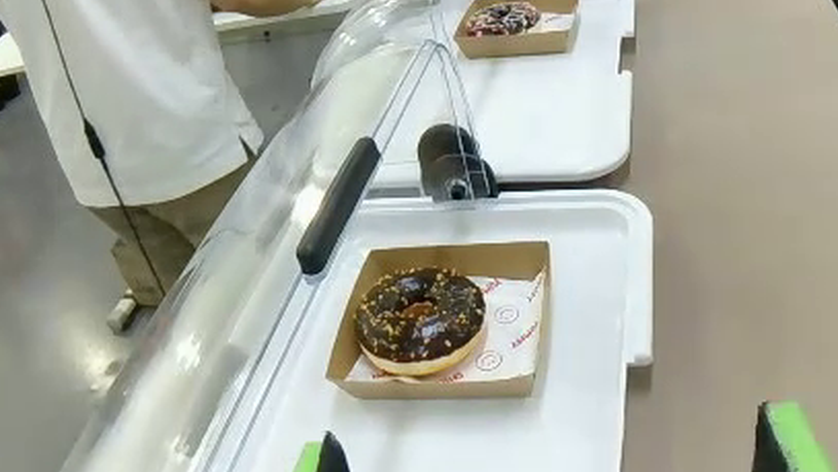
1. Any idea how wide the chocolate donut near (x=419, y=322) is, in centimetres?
9 centimetres
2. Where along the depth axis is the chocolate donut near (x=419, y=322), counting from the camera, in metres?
0.51 metres
